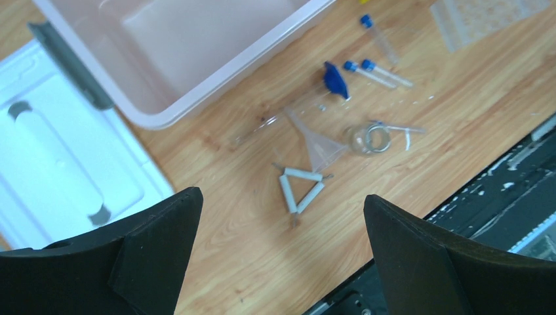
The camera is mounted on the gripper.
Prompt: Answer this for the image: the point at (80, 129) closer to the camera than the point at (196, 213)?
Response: no

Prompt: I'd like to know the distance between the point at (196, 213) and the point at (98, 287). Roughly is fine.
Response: It's about 8 centimeters.

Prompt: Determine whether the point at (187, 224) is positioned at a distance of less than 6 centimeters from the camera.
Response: no

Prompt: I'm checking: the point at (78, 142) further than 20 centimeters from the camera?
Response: yes

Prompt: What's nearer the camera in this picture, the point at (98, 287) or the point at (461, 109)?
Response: It looks like the point at (98, 287) is nearer.

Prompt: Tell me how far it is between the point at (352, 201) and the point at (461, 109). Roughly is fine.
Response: approx 22 centimeters

